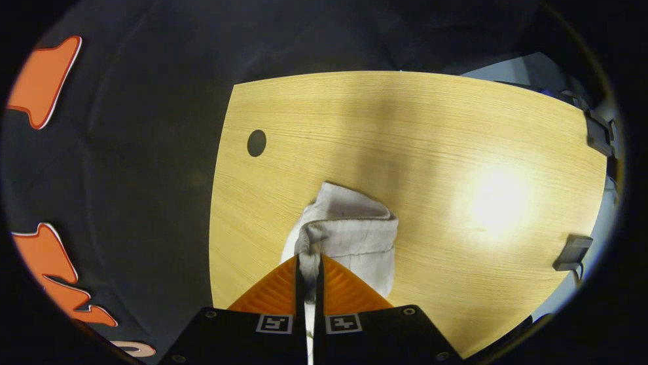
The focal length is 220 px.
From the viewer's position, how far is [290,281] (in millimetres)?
107

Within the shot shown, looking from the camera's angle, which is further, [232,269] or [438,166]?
[232,269]

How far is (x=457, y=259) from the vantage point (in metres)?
0.197

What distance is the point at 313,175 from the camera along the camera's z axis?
302mm

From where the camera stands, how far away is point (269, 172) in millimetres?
346

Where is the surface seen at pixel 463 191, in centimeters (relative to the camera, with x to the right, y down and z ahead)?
(16.1, 1.5, 20.3)

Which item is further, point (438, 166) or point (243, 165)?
point (243, 165)

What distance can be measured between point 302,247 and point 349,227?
52 millimetres

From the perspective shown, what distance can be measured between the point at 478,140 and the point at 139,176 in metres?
0.502

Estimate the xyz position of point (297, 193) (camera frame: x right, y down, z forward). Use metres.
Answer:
(-0.040, 0.019, 0.315)

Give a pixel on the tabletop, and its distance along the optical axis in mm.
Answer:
(410,124), 236 mm

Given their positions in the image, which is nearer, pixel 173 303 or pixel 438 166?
pixel 438 166

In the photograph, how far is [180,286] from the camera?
14.74 inches

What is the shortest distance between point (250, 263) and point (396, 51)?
0.724 metres

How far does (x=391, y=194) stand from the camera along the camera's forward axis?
24.7 centimetres

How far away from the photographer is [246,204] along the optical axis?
0.376 meters

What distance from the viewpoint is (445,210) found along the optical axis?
213mm

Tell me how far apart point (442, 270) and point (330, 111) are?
291 millimetres
